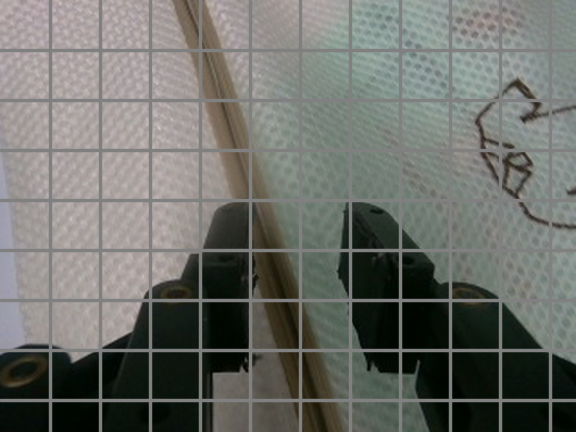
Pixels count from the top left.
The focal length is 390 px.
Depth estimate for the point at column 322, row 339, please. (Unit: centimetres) 12.3 centimeters
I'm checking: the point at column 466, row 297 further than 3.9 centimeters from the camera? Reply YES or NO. YES
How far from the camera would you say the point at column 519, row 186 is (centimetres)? 15.7 centimeters
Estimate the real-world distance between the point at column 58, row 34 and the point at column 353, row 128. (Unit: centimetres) 12.7 centimeters
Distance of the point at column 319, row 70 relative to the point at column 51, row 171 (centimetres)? 11.5 centimeters
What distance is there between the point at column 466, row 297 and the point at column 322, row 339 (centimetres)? 6.1 centimeters
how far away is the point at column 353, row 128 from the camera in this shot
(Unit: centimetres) 16.0 centimeters
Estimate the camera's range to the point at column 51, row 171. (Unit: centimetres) 14.0 centimeters
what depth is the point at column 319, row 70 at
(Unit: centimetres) 16.8 centimeters
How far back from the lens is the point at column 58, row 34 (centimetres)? 15.3 centimeters
